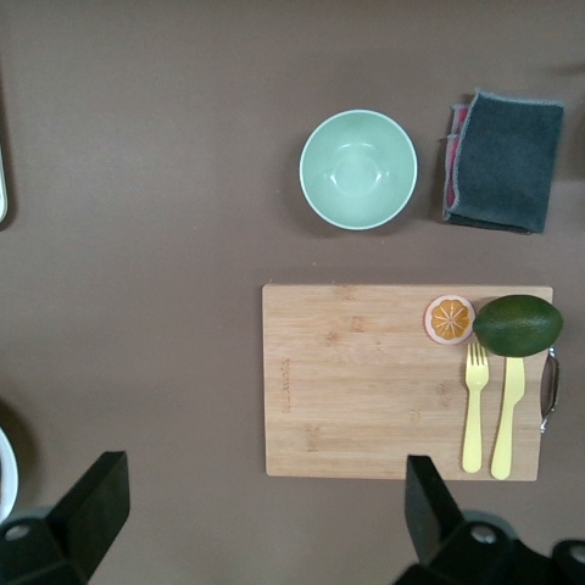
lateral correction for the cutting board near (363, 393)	right
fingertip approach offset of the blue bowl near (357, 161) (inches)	15.1
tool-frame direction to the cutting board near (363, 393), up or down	down
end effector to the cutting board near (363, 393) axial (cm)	39.1
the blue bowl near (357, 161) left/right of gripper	right
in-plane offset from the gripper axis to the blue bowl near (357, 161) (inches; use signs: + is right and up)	[3.0, 6.5]
